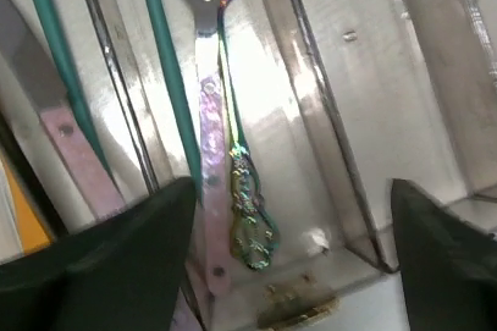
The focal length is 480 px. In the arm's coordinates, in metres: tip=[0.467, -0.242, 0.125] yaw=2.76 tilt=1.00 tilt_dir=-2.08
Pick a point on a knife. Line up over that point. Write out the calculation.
Knife: pixel (37, 75)
Spot straight below the gripper: (260, 187)
Gap right in the image: about -0.103 m
Gap up in the image: about 0.049 m
Image right, in the arm's axes = (cos(yaw), sin(yaw)) = (cos(2.76), sin(2.76)) = (-0.928, 0.372)
Image up, in the arm's axes = (-sin(yaw), cos(yaw)) = (-0.372, -0.928)
Move = gap right * image right + gap up * image up = -0.103 * (-0.928, 0.372) + 0.049 * (-0.372, -0.928) = (0.077, -0.084) m
Target = tip + move = (0.467, -0.242) + (0.077, -0.084) = (0.544, -0.326) m
Length of the move = sqrt(0.077^2 + (-0.084)^2) = 0.114 m
Lined up already (within 0.02 m)? 0.114 >= 0.02, so no
